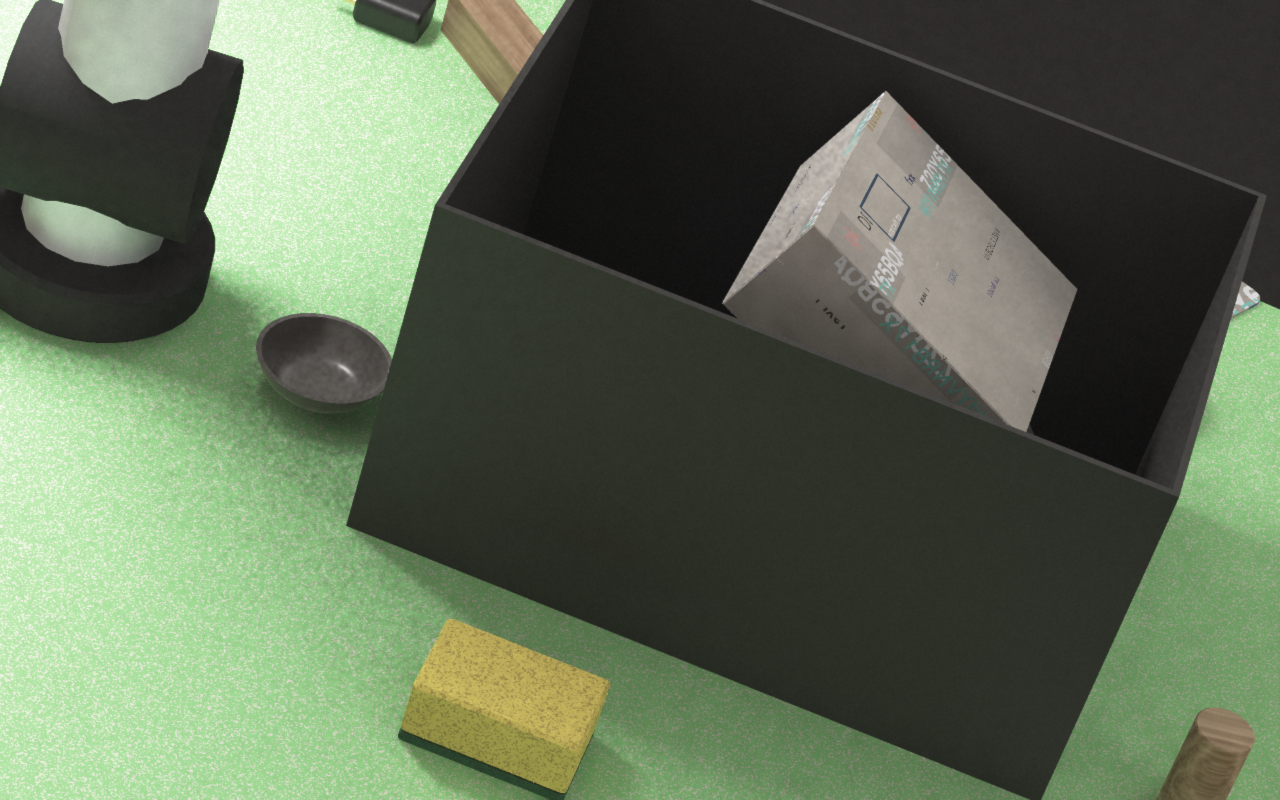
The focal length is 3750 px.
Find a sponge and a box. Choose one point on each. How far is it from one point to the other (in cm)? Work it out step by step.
Sponge: pixel (503, 710), depth ~ 188.6 cm
Box: pixel (907, 271), depth ~ 197.9 cm
Gap in the image plane ~ 30.7 cm
Depth gap = 197.9 - 188.6 = 9.3 cm
Straight-line distance = sqrt(gap in the image plane**2 + depth gap**2) = sqrt(30.7**2 + 9.3**2) = 32.1 cm
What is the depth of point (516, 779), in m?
1.90
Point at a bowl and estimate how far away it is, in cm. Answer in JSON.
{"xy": [322, 362], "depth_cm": 212.1}
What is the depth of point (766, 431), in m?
1.91
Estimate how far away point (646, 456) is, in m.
1.94
